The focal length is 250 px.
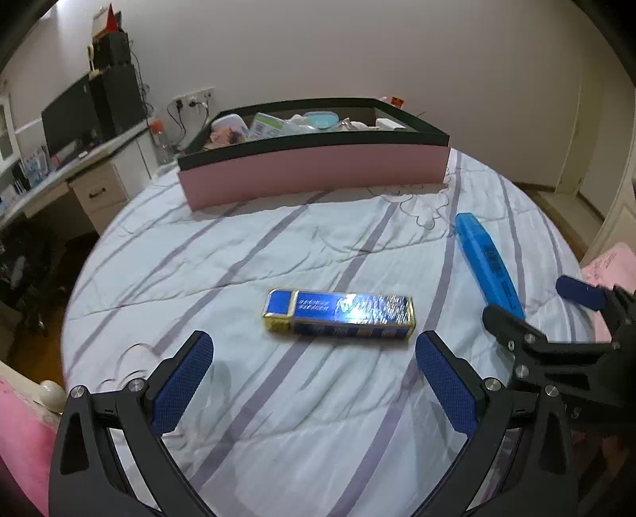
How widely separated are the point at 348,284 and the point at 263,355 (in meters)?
0.066

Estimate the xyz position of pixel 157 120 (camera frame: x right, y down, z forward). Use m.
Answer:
(-0.823, -0.754, 0.950)

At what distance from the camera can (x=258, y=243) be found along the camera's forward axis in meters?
0.178

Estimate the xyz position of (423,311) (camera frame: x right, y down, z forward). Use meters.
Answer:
(0.065, 0.029, 0.132)

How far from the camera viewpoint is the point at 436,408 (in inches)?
3.55

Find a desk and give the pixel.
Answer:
[60, 175]

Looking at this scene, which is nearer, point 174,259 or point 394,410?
point 394,410

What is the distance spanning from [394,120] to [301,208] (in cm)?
23.6

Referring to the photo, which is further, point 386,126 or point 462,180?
point 386,126

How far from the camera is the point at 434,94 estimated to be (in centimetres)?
112.5

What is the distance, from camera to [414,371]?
0.106 m

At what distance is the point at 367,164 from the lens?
21.7 cm

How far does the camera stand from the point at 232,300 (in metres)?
0.142

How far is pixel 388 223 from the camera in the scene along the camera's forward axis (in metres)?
0.189

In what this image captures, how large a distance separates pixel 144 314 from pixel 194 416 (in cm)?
8.0

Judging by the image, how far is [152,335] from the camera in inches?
4.85

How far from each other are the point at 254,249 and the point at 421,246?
0.123m

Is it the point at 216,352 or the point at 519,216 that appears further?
the point at 519,216
